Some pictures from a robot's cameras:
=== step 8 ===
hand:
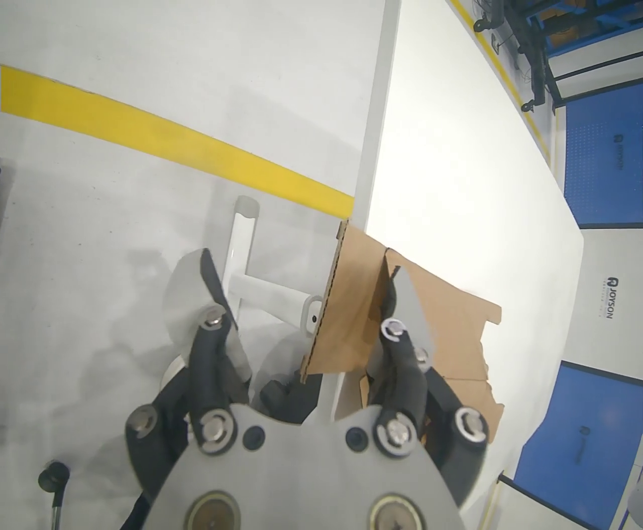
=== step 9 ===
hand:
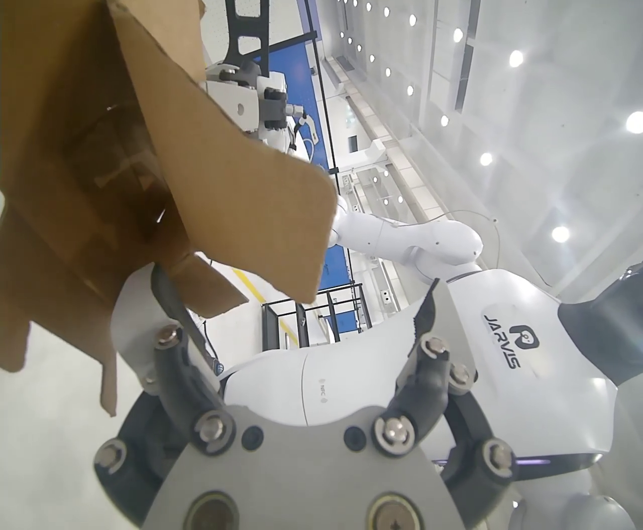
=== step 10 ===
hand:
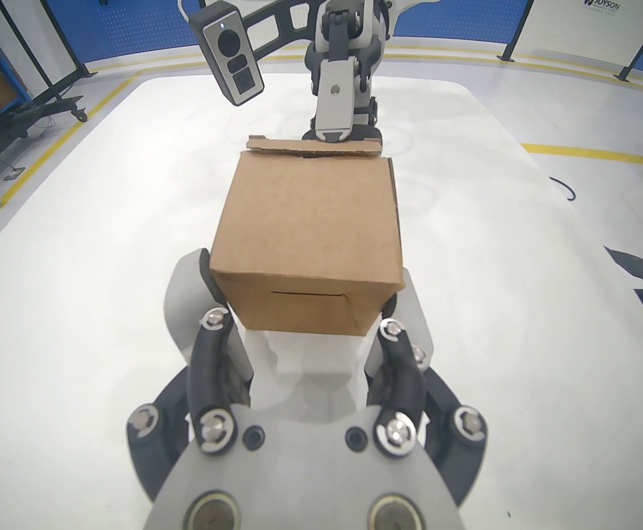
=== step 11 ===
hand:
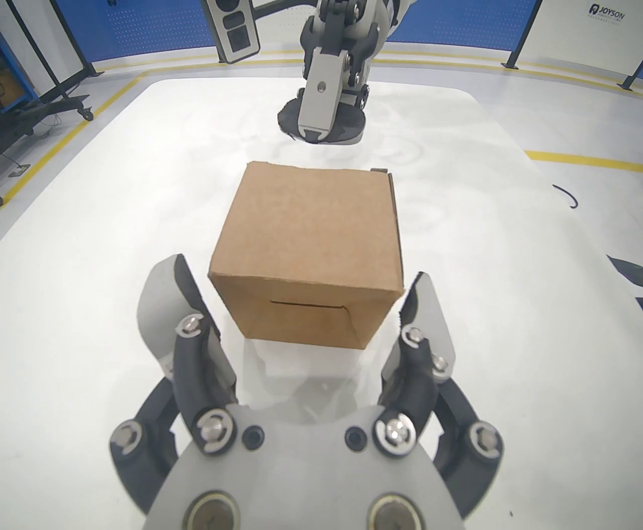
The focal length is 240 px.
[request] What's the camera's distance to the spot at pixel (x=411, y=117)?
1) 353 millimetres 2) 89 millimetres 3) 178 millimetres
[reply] 1
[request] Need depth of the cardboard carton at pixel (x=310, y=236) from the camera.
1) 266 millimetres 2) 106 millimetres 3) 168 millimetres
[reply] 2
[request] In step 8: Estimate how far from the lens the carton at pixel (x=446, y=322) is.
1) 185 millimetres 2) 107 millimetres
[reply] 1
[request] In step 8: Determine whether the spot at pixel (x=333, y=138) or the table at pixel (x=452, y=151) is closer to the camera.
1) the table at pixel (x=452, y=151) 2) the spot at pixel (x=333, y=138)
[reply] 1
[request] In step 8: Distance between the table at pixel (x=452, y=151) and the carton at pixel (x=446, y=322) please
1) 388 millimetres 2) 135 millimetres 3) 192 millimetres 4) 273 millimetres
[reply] 2
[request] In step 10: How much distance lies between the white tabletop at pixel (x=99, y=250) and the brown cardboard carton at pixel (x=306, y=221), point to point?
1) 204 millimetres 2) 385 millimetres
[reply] 1
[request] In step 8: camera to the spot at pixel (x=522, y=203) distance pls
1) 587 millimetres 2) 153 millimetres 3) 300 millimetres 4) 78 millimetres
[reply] 3
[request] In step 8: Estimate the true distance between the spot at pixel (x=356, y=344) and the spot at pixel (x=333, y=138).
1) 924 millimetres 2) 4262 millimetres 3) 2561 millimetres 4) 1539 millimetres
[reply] 1
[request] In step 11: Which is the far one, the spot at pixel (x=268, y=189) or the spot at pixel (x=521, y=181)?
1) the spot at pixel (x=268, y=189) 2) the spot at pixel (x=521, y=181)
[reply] 2
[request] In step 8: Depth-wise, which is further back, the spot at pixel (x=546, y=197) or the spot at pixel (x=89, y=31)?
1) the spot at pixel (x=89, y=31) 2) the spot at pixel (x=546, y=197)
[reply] 1
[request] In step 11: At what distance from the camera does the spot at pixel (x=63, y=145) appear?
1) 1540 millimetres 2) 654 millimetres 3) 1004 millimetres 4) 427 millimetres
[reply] 1
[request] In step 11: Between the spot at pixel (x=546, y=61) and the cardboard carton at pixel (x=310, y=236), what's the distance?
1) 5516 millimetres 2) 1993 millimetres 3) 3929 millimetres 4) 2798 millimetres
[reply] 3
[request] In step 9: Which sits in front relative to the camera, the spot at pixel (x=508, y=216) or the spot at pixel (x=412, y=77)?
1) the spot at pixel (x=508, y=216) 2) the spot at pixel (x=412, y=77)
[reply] 1
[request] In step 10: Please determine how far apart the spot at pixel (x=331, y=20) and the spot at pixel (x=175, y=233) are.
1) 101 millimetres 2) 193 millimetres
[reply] 2
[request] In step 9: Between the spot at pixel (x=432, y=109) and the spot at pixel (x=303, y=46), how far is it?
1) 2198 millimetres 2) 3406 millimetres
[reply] 2
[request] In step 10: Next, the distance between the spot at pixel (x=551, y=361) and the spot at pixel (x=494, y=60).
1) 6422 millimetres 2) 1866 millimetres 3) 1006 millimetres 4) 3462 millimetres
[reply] 4
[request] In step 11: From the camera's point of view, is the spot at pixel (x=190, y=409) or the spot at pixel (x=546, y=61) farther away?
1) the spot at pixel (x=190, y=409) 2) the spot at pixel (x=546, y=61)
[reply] 2
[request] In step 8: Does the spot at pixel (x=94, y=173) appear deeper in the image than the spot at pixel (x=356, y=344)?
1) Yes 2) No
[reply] 1
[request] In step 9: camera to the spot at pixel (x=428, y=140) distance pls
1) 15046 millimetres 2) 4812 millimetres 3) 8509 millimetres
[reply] 2
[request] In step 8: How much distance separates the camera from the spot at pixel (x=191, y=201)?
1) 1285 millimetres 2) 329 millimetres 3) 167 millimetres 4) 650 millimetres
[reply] 4
